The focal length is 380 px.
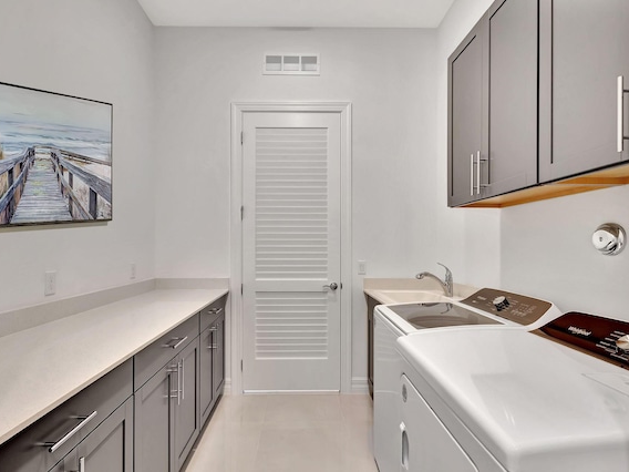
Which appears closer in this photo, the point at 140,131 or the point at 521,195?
the point at 521,195

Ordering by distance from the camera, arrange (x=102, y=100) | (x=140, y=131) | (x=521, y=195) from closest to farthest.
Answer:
(x=521, y=195)
(x=102, y=100)
(x=140, y=131)

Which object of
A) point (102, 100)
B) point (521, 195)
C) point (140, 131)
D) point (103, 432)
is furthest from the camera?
point (140, 131)

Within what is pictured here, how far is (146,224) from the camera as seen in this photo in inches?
114

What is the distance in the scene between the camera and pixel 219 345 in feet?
9.44

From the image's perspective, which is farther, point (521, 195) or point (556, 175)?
point (521, 195)

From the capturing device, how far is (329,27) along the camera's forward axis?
3088 millimetres

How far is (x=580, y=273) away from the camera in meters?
1.55

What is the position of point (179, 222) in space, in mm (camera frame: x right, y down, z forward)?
(-1109, -114, 3074)

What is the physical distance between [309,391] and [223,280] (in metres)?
1.15

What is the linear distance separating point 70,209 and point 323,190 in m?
1.80

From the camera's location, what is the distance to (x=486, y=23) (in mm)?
1751

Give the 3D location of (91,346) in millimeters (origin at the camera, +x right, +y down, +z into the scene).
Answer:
(-841, 415, 1398)

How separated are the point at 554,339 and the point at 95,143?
2.46 m

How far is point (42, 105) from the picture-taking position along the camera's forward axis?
1762 mm

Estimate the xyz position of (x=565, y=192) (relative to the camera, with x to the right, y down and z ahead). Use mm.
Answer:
(1027, -179, 1587)

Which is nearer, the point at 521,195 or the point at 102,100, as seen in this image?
the point at 521,195

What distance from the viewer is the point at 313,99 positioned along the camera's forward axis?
10.2 ft

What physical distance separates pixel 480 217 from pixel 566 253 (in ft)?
2.94

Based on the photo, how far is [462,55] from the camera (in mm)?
2029

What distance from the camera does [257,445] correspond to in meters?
2.34

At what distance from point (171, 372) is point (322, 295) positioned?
1.51m

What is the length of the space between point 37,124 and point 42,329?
945 mm
